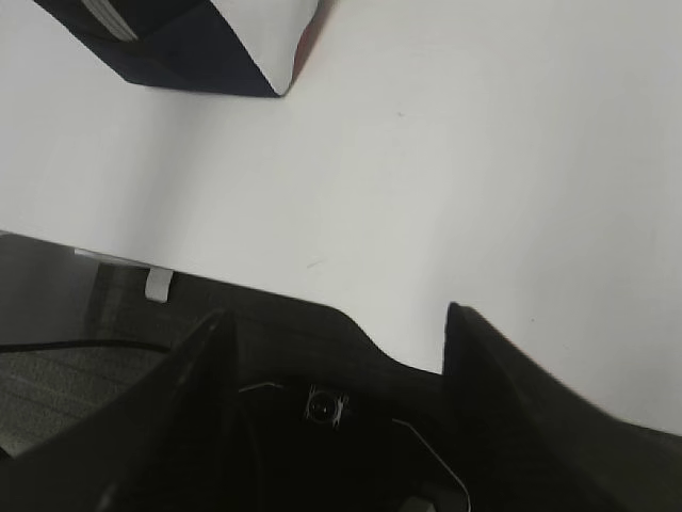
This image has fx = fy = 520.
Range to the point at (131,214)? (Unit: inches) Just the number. 16.1
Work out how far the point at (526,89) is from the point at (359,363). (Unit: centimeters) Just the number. 83.4
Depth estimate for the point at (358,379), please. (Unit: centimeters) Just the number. 108.3
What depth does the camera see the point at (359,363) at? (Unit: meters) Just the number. 1.093
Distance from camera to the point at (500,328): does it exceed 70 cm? No.
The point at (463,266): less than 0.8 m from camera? Yes.
